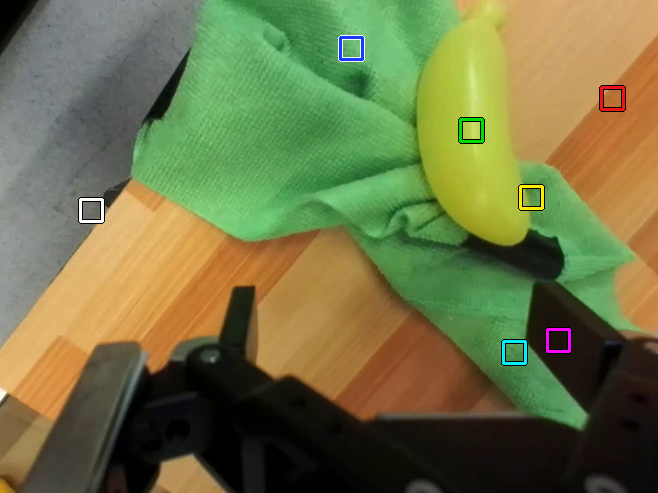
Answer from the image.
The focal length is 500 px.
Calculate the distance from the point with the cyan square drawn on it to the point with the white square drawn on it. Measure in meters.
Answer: 0.677 m or so.
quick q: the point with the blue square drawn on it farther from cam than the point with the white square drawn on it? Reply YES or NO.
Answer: NO
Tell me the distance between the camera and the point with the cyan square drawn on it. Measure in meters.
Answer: The point with the cyan square drawn on it sits about 0.227 m away.
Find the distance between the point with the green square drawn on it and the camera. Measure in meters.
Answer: Approximately 0.182 m.
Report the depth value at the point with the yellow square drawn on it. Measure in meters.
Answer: Maybe 0.212 m.
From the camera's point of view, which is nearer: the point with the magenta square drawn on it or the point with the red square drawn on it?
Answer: Going with the point with the magenta square drawn on it.
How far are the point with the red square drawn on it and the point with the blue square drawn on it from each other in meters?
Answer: roughly 0.117 m
